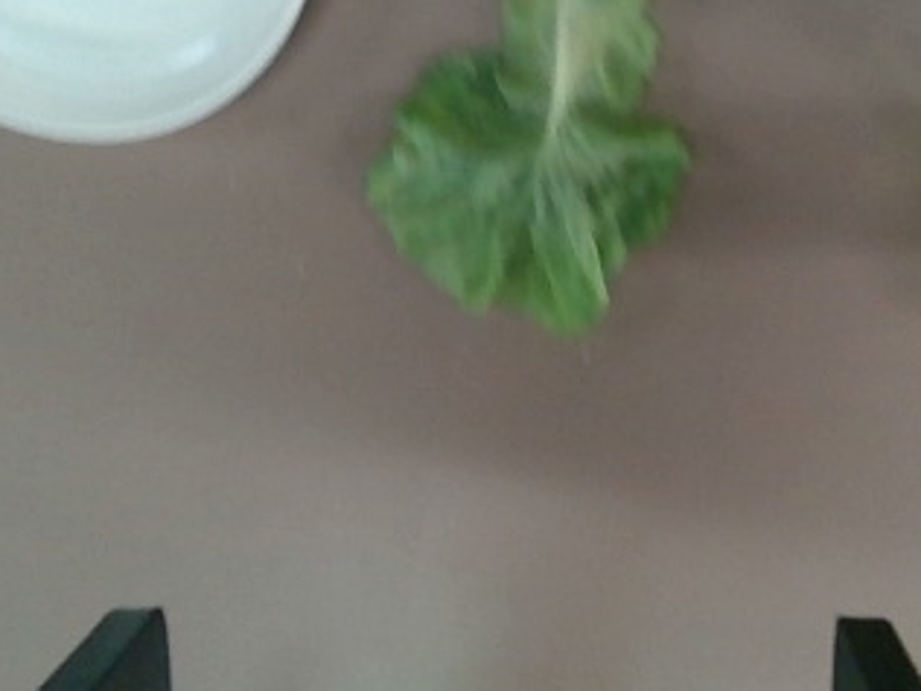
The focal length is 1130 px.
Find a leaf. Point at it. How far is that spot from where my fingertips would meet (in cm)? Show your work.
Where the fingertips would meet: at (512, 645), depth ≈ 16.4 cm
Leaf: at (526, 173), depth ≈ 43.7 cm
Ahead = object depth − fingertip depth = 43.7 − 16.4 = 27.3 cm
Right of the fingertips ≈ -1.3 cm
Down from the fingertips ≈ -8.4 cm
Total distance = √(ahead² + right² + down²) = √(27.3² + (-1.3)² + (-8.4)²) = 28.6 cm
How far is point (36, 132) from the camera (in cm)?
43.5
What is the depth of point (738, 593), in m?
0.553
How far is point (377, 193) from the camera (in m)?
0.455
